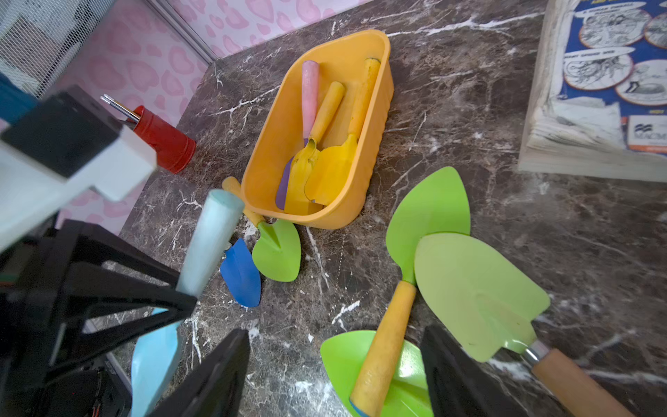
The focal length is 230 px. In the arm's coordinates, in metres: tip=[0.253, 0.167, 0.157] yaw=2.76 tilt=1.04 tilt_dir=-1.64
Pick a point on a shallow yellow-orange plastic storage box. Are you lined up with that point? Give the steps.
Shallow yellow-orange plastic storage box: pixel (341, 55)
Spot straight below the gripper: (402, 345)
Offset right in the image ≈ -0.029 m
Offset up in the image ≈ 0.338 m
Image right, in the arm's axes = (cos(yaw), sin(yaw)) = (cos(2.76), sin(2.76)) = (-0.928, 0.372)
Image up, in the arm's axes = (-sin(yaw), cos(yaw)) = (-0.372, -0.928)
Move = offset right · image right + offset up · image up = -0.029 · (-0.928, 0.372) + 0.338 · (-0.372, -0.928) = (-0.099, -0.324) m
Goal = tip + move = (0.253, 0.167) + (-0.099, -0.324) = (0.154, -0.157) m
Length of the move = √((-0.099)² + (-0.324)²) = 0.339 m
Lined up (within 0.02 m)? 0.339 ≥ 0.02, so no
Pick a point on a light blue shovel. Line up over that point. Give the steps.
Light blue shovel: pixel (214, 236)
Spot straight below the gripper: (402, 345)
Offset right in the image ≈ -0.094 m
Offset up in the image ≈ 0.062 m
Image right, in the arm's axes = (cos(yaw), sin(yaw)) = (cos(2.76), sin(2.76)) = (-0.928, 0.372)
Image up, in the arm's axes = (-sin(yaw), cos(yaw)) = (-0.372, -0.928)
Move = offset right · image right + offset up · image up = -0.094 · (-0.928, 0.372) + 0.062 · (-0.372, -0.928) = (0.064, -0.093) m
Goal = tip + move = (0.253, 0.167) + (0.064, -0.093) = (0.317, 0.074) m
Length of the move = √(0.064² + (-0.093)²) = 0.113 m
Already lined up (within 0.02 m)? 0.113 ≥ 0.02, so no
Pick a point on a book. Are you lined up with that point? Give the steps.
Book: pixel (596, 117)
Spot straight below the gripper: (402, 345)
Offset right in the image ≈ 0.166 m
Offset up in the image ≈ 0.138 m
Image right, in the arm's axes = (cos(yaw), sin(yaw)) = (cos(2.76), sin(2.76)) = (-0.928, 0.372)
Image up, in the arm's axes = (-sin(yaw), cos(yaw)) = (-0.372, -0.928)
Move = offset right · image right + offset up · image up = 0.166 · (-0.928, 0.372) + 0.138 · (-0.372, -0.928) = (-0.205, -0.066) m
Goal = tip + move = (0.253, 0.167) + (-0.205, -0.066) = (0.048, 0.101) m
Length of the move = √((-0.205)² + (-0.066)²) = 0.215 m
Lined up (within 0.02 m)? 0.215 ≥ 0.02, so no
